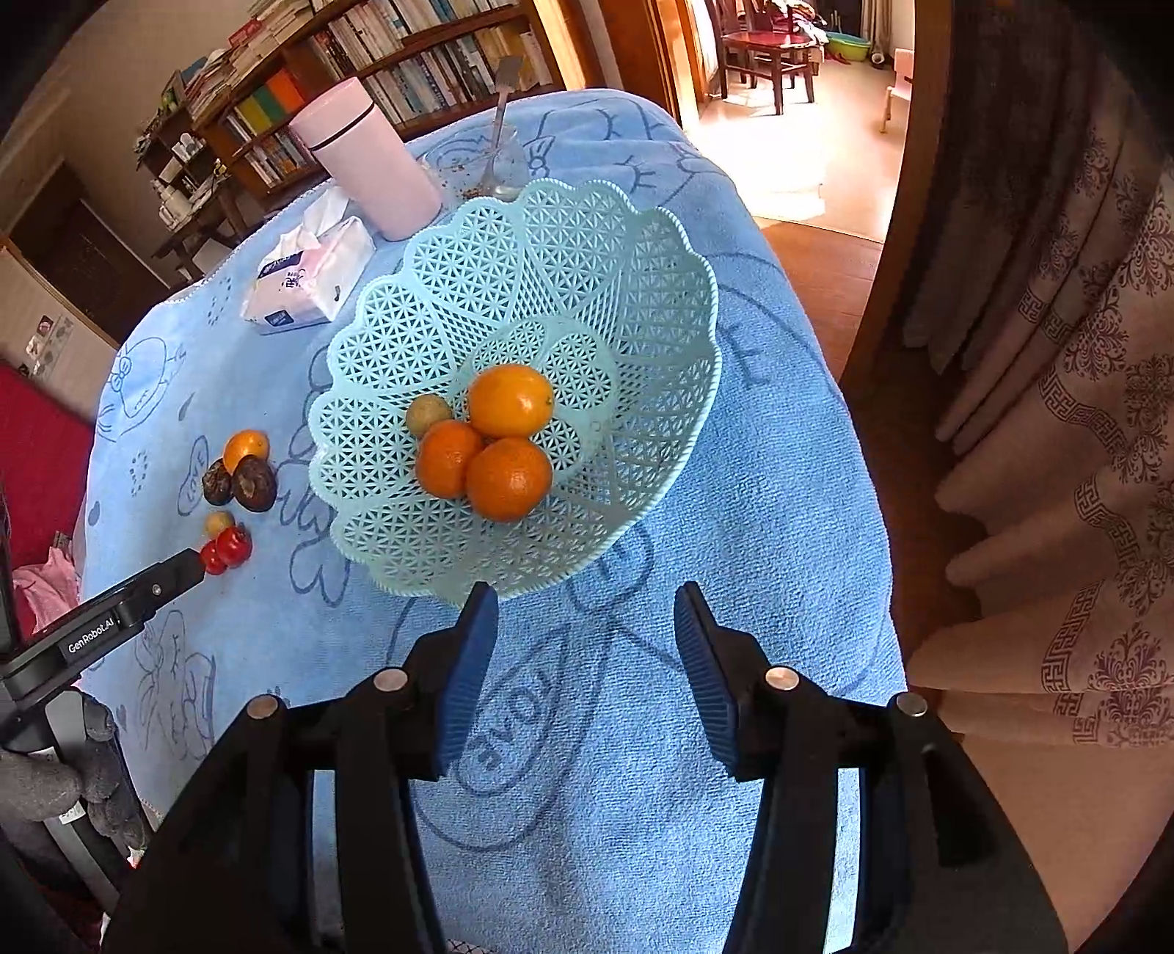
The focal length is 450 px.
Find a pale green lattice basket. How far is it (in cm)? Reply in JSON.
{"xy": [569, 282], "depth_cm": 23.1}
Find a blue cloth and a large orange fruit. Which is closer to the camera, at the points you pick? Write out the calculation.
Blue cloth: at (588, 823), depth: about 15.0 cm
Large orange fruit: at (511, 475), depth: about 18.5 cm
Compare the depths: 15.0 < 18.5
Answer: blue cloth
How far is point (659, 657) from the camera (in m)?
0.17
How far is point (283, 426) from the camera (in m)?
0.29
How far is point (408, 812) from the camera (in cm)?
5.0
